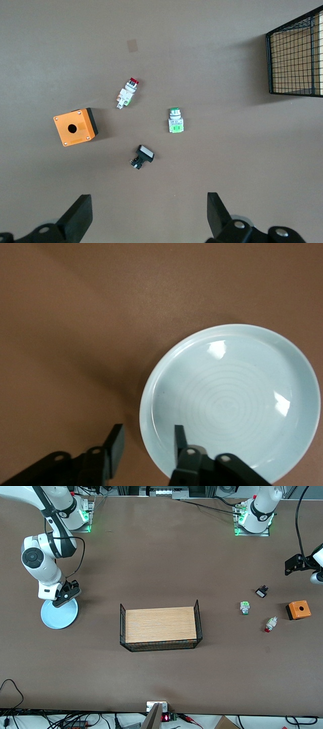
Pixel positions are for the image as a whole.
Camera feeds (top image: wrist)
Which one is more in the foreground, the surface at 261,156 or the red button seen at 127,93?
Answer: The red button seen at 127,93
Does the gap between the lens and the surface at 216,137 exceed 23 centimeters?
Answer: Yes
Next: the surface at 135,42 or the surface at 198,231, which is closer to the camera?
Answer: The surface at 135,42
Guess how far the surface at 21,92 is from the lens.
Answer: Approx. 51.1 centimeters
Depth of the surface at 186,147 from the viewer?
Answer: Approx. 55.2 centimeters
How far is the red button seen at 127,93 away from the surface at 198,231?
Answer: Approx. 47.4 centimeters
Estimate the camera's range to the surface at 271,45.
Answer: Approx. 49.8 centimeters
